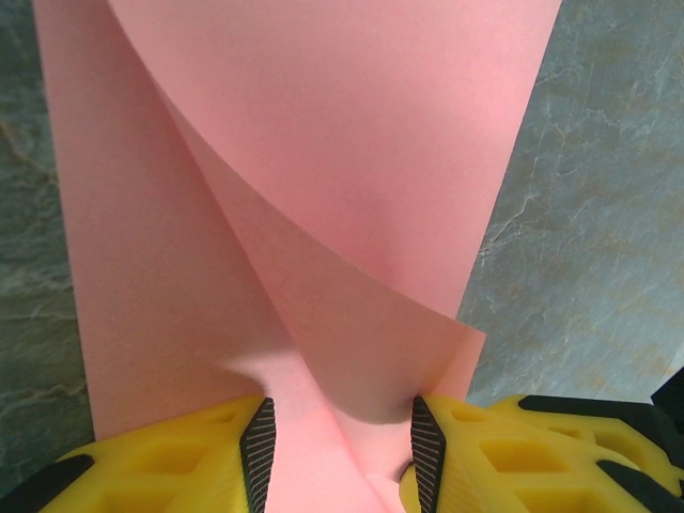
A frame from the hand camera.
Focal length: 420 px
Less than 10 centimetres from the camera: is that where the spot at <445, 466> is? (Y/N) Y
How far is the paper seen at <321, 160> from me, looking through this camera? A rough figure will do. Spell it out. eight centimetres
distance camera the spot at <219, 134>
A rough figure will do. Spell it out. six centimetres
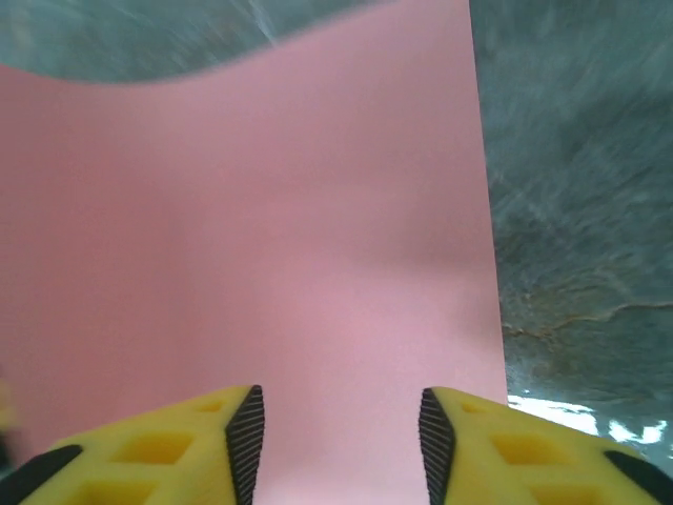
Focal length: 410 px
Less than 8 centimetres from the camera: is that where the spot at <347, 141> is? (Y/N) N
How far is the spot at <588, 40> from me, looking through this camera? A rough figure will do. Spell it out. eight centimetres
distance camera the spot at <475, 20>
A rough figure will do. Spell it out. nine centimetres
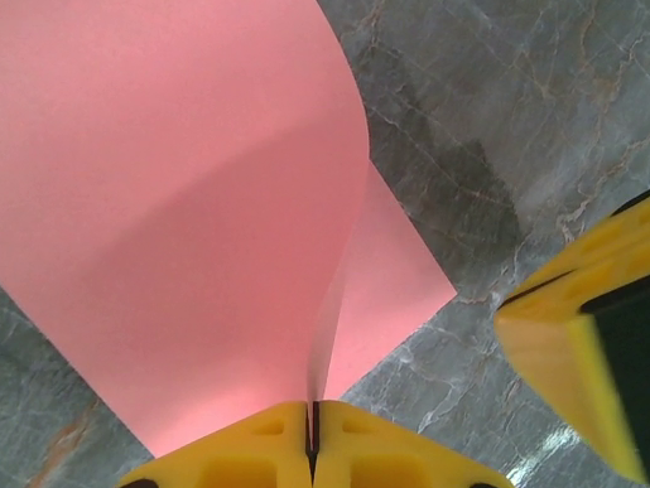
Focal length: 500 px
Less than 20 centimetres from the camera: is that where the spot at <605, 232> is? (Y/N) Y
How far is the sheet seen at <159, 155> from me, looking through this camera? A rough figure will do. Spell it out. twelve centimetres
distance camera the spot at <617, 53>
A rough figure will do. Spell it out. seventeen centimetres
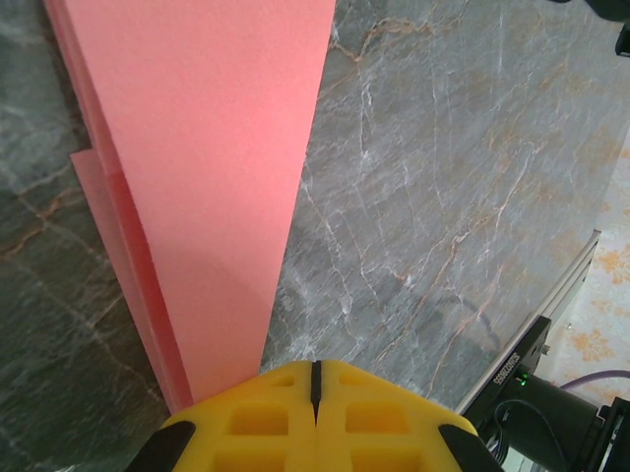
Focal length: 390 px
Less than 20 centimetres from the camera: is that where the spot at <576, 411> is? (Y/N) N
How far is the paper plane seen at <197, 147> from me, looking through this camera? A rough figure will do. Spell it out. six centimetres
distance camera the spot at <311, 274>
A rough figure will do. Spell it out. ten centimetres
